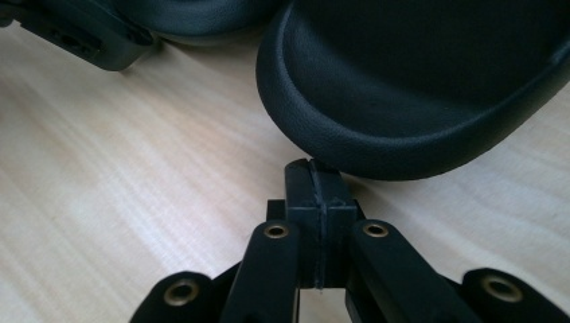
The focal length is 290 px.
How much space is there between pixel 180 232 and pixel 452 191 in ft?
0.368

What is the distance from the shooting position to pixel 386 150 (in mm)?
86

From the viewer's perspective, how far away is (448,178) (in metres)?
0.118

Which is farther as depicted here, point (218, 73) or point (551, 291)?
point (218, 73)

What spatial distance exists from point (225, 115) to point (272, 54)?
5.9 cm

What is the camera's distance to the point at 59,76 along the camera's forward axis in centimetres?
14.9

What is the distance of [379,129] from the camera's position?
0.087 meters

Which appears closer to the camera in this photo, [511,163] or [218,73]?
[511,163]

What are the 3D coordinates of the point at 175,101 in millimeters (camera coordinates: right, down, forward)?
(-52, -29, 139)

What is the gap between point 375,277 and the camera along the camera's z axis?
0.057 m

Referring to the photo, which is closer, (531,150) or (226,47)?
(531,150)

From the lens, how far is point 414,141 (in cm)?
8.4

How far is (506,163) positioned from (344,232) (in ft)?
0.289

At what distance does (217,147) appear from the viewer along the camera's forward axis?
0.428 ft

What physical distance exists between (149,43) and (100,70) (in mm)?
37

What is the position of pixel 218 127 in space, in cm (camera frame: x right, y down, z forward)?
(-3.0, -1.6, 13.3)

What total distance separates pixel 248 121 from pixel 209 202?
0.130 ft

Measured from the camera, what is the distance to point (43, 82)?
0.149 meters

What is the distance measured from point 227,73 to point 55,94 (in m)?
0.089

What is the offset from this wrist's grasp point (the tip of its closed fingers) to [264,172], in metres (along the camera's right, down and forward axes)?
(-0.017, -0.004, 0.013)

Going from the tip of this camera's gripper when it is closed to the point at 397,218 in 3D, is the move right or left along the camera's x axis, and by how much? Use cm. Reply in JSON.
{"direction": "right", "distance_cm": 3.6}

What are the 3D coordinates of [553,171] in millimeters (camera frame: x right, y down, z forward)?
(107, 4, 115)

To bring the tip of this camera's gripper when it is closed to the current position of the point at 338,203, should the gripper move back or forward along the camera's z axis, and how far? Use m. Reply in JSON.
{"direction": "back", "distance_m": 0.038}

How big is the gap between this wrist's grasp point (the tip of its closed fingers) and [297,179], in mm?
24

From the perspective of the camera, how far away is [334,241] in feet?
0.246
